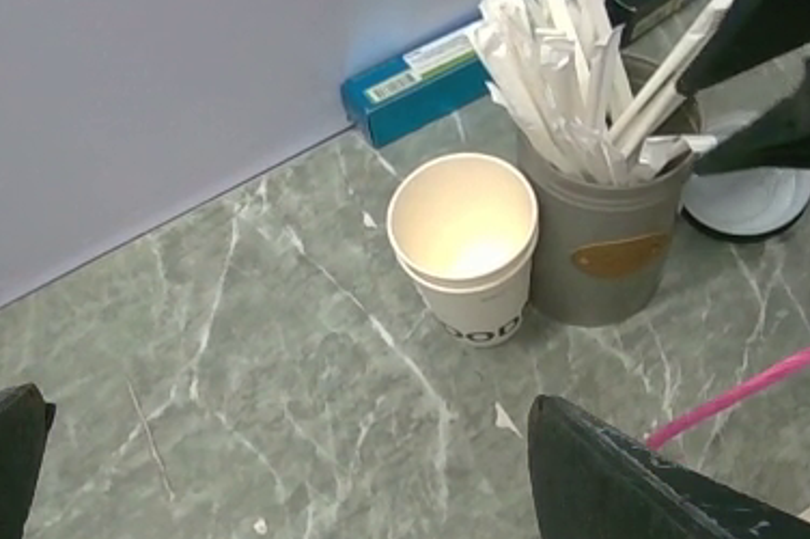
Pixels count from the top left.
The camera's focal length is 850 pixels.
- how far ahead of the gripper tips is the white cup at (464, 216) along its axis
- 290 millimeters
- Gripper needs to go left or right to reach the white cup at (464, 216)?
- right
